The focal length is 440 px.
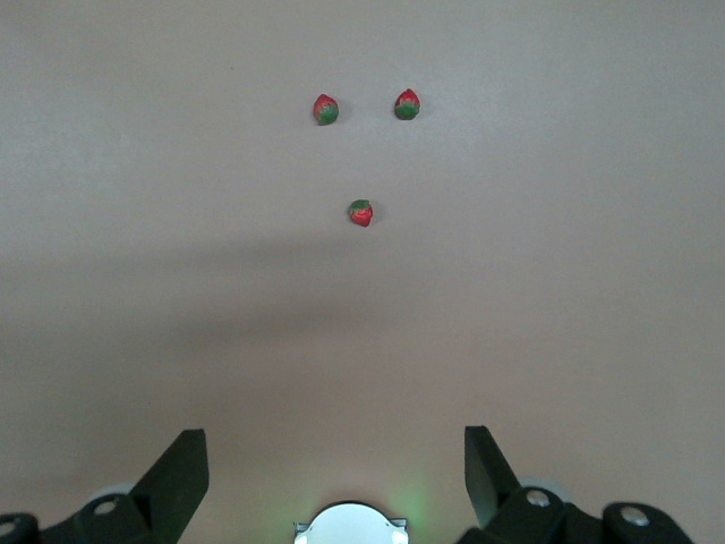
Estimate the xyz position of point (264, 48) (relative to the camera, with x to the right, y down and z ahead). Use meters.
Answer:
(-0.129, -0.288, 0.556)

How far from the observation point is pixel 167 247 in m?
0.623

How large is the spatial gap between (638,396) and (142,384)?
2.506 ft

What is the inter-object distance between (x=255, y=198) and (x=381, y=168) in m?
0.178

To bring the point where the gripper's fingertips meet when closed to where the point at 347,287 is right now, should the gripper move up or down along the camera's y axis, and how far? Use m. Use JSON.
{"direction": "up", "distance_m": 0.040}

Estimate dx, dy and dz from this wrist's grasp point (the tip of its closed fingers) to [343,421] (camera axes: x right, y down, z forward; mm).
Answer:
(-23, 171, 524)

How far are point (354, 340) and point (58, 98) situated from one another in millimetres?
519

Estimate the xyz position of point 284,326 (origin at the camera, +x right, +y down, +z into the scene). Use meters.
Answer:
(-0.119, 0.079, 0.650)

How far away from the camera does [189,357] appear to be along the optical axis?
2.177ft

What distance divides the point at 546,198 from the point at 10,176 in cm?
74.0

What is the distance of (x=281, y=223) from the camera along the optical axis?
0.613 m

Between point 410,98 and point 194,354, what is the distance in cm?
48.0

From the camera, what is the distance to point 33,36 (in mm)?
558

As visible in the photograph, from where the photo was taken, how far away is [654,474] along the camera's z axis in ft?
2.285

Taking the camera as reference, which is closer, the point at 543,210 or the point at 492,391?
the point at 543,210

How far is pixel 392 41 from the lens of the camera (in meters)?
0.552

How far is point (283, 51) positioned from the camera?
55.7cm

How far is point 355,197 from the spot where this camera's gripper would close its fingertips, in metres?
0.468

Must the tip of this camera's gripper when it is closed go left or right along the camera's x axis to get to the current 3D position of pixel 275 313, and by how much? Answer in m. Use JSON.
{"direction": "left", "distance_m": 0.121}

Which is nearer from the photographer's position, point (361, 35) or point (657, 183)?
point (361, 35)

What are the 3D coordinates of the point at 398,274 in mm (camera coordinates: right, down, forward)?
(47, 1, 627)

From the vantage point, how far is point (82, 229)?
0.619 m

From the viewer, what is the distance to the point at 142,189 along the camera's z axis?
0.603m

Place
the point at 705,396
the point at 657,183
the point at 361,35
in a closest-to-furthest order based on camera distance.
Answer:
the point at 361,35 < the point at 657,183 < the point at 705,396

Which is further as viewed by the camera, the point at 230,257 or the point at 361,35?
the point at 230,257

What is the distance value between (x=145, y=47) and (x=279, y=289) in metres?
0.360

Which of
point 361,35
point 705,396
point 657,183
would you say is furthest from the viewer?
point 705,396
